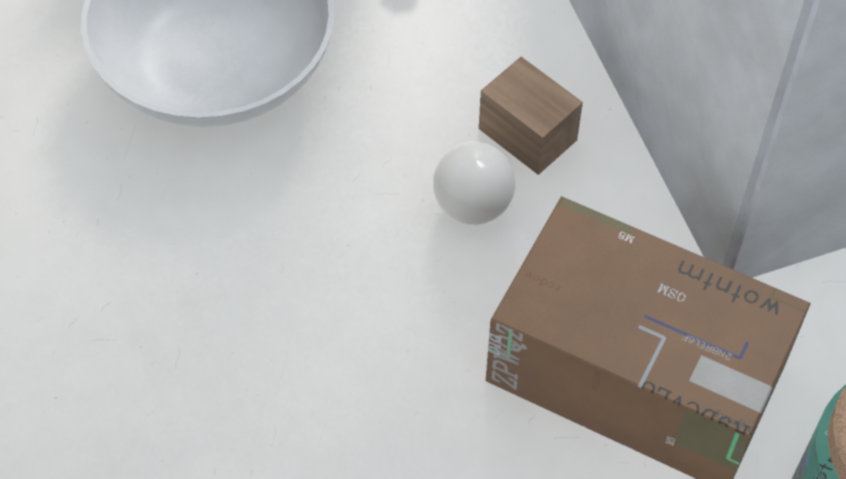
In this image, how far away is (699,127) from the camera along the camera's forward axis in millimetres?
812

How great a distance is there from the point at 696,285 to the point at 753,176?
57mm

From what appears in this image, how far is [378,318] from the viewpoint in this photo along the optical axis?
0.84 meters

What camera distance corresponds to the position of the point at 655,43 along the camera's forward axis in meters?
0.84

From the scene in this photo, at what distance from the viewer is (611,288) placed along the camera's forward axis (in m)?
0.78

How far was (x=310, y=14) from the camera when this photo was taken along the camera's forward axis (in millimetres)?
917

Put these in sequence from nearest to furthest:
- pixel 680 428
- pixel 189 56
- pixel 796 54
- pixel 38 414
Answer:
pixel 796 54
pixel 680 428
pixel 38 414
pixel 189 56

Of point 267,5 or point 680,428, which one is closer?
point 680,428

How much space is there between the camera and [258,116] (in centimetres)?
90.6

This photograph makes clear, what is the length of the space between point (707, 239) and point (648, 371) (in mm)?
119

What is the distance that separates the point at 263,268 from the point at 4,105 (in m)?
0.18

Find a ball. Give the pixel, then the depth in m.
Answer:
[474, 183], 0.837 m

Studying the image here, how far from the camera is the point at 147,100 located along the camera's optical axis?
35.23 inches

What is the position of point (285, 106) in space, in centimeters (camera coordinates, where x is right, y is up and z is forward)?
(-7.5, 7.3, 91.0)

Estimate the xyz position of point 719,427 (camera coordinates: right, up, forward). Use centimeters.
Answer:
(13.3, -8.4, 74.3)

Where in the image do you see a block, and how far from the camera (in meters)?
[530,115], 0.865 meters

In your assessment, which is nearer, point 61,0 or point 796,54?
point 796,54

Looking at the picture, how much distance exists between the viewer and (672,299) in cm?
77.3

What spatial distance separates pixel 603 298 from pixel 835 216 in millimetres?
139
